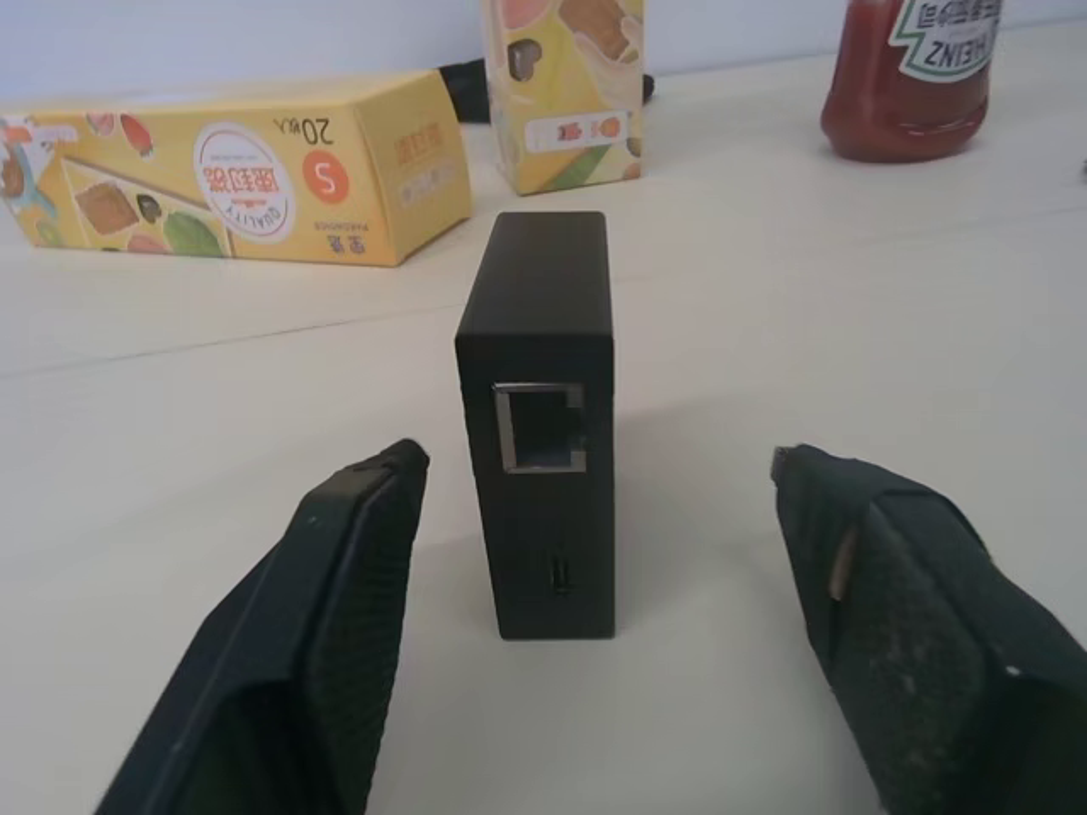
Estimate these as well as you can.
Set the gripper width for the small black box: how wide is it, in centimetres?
1.9 cm.

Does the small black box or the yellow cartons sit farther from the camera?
The yellow cartons.

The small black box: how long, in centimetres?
7.8 cm.

